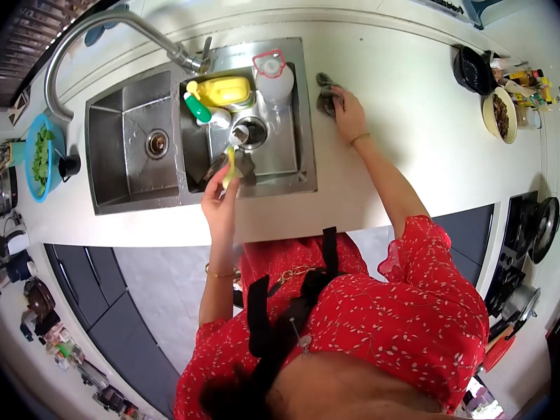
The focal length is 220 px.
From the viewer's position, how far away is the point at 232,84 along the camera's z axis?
1.459 ft

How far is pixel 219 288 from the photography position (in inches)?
14.66

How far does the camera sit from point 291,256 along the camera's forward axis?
1.755 feet

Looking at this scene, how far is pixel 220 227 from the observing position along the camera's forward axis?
1.179ft

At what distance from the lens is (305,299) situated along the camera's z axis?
0.250 metres

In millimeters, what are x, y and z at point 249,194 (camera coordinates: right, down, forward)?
(-101, -52, 712)

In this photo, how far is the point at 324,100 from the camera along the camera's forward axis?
44.3 cm

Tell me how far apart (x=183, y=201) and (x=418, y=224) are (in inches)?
21.08

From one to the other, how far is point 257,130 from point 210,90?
21.8 cm

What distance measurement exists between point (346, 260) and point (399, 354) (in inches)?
14.09

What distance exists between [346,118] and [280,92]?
0.597 feet

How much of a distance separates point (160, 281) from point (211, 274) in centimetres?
142.0

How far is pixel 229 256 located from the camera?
0.383m

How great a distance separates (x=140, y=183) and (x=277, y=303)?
74.4 centimetres

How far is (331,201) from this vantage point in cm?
53.0

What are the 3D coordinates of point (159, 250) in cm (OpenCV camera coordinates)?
(-87.7, 30.2, 137.0)

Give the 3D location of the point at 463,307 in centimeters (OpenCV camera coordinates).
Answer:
(16.7, 9.5, 12.9)

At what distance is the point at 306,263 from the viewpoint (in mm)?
470
